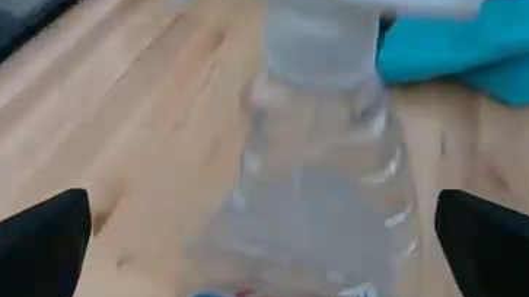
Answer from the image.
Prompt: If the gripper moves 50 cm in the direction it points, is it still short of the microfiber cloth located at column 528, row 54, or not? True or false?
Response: false

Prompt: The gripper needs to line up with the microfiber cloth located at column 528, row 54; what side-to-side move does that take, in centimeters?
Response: right by 27.3

